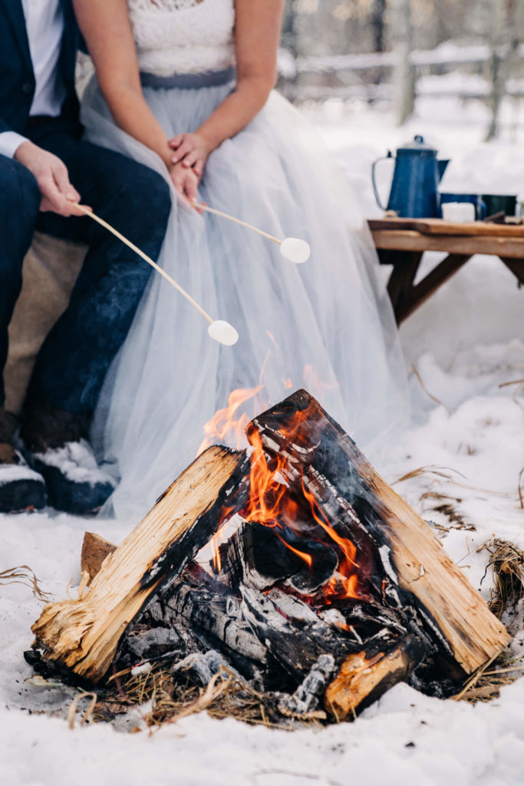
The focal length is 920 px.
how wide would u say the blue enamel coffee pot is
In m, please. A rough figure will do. 0.2
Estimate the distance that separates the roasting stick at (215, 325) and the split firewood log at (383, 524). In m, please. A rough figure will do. 0.3
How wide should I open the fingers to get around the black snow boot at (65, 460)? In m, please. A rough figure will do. 0.1
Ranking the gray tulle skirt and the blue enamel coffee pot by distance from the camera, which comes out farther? blue enamel coffee pot
